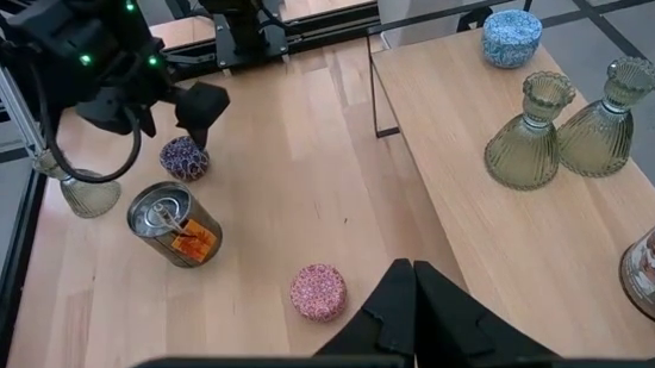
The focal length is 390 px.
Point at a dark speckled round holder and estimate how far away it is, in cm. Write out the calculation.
Position in the image: (185, 161)
Opposite edges: (168, 142), (202, 176)
Size in the image = sqrt((202 - 168)^2 + (176 - 142)^2) = 48 px
Physical size ≈ 6.8 cm
Depth = focal length * physical size / size in the image = 390 * 6.8 / 48 = 55.2 cm
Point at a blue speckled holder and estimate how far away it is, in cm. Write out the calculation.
Position in the image: (513, 25)
Opposite edges: (482, 38), (540, 38)
Size in the image = 540 - 482 = 58 px
Physical size ≈ 5.8 cm
Depth = focal length * physical size / size in the image = 390 * 5.8 / 58 = 39.0 cm
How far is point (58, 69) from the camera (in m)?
0.35
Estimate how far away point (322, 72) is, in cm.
67.2
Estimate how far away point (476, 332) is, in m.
0.07
